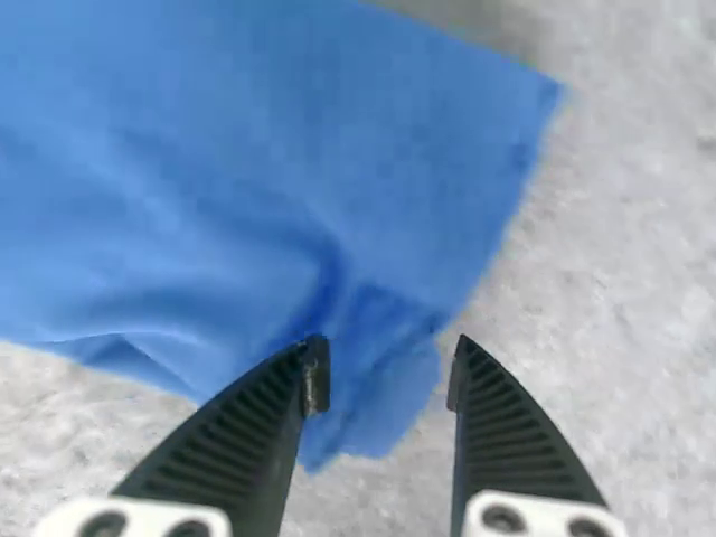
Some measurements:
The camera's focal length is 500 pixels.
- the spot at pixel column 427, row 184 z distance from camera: 15.6 cm.
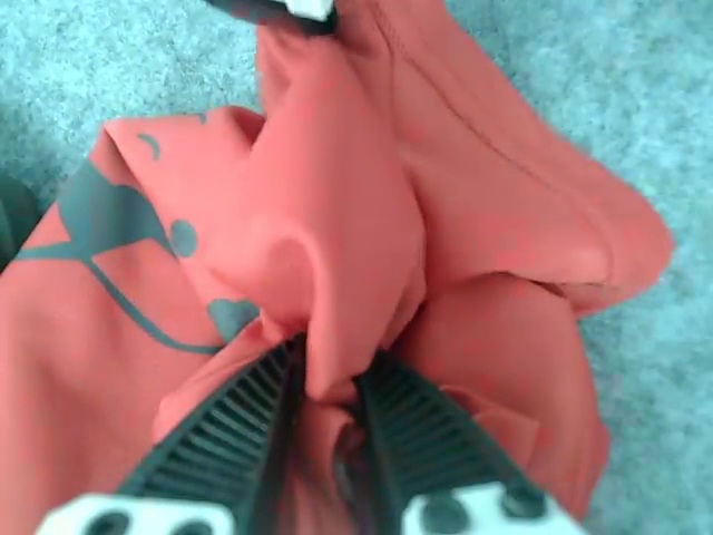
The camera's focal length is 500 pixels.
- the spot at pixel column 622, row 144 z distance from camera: 12.6 cm.
